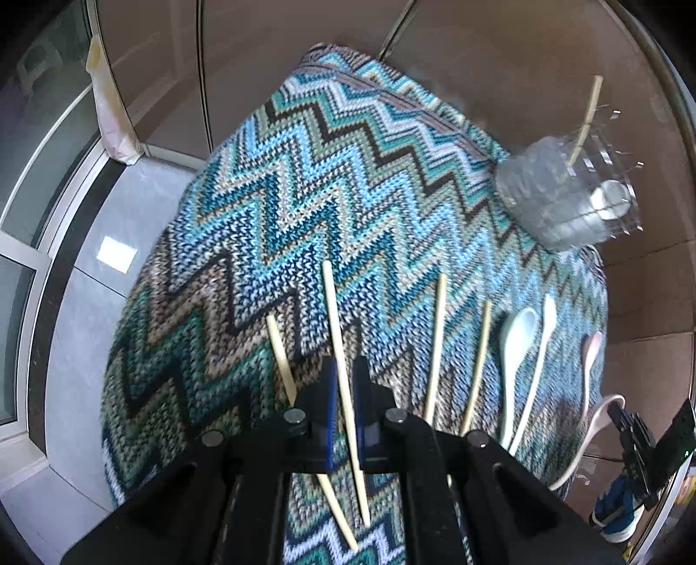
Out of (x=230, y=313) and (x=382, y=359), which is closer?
(x=230, y=313)

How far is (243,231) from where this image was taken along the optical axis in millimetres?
140

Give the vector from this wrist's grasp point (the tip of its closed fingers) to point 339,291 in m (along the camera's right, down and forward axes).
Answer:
(-0.003, -0.035, 0.031)

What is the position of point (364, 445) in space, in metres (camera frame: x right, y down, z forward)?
(0.006, 0.047, 0.072)

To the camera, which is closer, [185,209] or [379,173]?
[185,209]

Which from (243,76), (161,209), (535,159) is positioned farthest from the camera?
(161,209)

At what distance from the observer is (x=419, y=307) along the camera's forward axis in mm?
179

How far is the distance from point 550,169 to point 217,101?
479 mm

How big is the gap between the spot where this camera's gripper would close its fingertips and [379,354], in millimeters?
42

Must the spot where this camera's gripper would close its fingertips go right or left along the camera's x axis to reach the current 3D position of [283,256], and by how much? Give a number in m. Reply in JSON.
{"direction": "left", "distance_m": 0.035}

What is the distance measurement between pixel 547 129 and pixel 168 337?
0.417 m

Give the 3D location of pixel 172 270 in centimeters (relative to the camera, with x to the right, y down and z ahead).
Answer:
(-9.3, -1.2, 12.3)

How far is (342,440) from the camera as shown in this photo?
14.9cm

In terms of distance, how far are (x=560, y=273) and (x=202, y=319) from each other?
1.221ft

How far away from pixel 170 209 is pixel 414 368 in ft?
2.282

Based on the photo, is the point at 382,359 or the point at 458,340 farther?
the point at 458,340

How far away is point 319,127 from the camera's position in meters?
0.177

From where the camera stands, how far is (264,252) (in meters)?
0.146

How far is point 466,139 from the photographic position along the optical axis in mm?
233

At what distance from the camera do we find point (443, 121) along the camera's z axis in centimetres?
22.5

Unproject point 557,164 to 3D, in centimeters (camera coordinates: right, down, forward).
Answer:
(18.2, -10.9, 15.4)

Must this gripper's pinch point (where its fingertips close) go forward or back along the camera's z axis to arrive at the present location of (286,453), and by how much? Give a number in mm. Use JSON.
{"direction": "back", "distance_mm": 66}

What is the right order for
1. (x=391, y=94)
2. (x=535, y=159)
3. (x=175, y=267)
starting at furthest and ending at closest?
1. (x=391, y=94)
2. (x=535, y=159)
3. (x=175, y=267)

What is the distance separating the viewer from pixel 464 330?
7.46 inches

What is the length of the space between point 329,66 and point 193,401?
0.299 m

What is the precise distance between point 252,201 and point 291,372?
0.335 ft

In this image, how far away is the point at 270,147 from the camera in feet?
0.531
